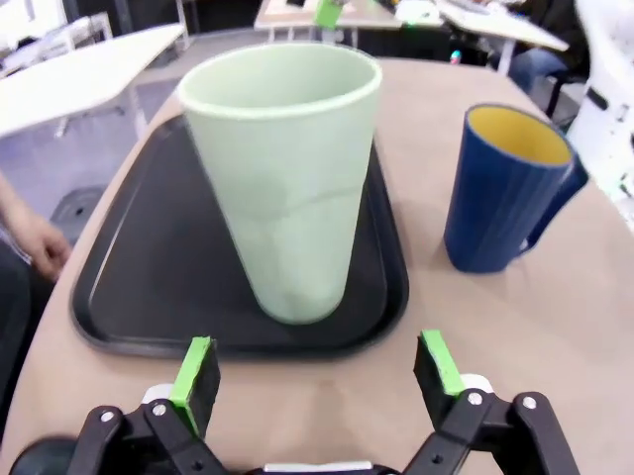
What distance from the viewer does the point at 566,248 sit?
28.2 centimetres

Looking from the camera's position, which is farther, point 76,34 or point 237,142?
point 76,34

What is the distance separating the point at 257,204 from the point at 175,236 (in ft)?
0.58

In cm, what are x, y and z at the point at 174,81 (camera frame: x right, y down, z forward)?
(-130.6, -149.4, 290.4)

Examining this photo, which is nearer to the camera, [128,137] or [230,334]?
[230,334]

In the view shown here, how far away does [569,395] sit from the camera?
0.19 meters

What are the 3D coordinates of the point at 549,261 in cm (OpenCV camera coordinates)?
(20.7, 1.6, 27.3)

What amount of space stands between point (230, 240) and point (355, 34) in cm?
149.3

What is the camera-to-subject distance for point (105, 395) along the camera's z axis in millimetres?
203

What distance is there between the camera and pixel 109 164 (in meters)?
1.94

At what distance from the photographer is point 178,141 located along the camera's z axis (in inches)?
16.11

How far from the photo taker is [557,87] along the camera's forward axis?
2.03m

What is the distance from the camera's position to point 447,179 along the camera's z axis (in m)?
0.35

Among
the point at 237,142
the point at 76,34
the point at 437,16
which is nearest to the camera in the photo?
the point at 237,142

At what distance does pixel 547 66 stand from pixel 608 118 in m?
2.03

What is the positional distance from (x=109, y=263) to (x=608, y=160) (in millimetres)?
766

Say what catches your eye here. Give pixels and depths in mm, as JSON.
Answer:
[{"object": "mug", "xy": [505, 193], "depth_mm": 195}, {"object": "tumbler", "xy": [288, 189], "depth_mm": 145}]

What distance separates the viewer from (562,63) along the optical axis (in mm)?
1812
